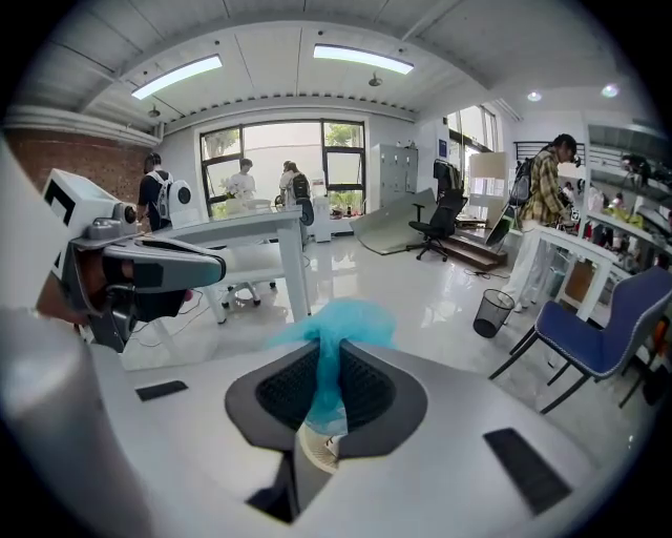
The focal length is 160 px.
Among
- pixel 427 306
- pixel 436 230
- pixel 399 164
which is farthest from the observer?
pixel 399 164

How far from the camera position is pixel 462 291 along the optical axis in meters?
1.296

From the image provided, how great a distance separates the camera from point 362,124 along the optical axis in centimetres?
282.6

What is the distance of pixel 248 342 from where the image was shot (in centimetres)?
90.9

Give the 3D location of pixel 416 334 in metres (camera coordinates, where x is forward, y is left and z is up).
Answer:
(0.931, -0.552, -0.470)

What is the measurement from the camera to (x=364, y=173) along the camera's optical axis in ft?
10.752

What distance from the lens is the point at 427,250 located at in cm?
214.5

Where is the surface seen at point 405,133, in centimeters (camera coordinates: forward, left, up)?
(284.0, -166.2, 296.3)

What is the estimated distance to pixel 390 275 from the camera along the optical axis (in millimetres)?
1697

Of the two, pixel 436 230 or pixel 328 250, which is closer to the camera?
pixel 436 230

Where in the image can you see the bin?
(316, 449)

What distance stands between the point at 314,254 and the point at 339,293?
112.1cm

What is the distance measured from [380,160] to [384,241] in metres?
1.549

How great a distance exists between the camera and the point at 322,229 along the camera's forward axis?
2.963m

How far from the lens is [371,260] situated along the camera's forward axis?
6.970 feet

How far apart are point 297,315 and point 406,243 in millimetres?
2363

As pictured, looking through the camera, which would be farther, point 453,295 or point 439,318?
point 453,295

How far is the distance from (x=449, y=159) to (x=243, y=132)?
16.793 ft

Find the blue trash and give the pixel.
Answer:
[338,325]
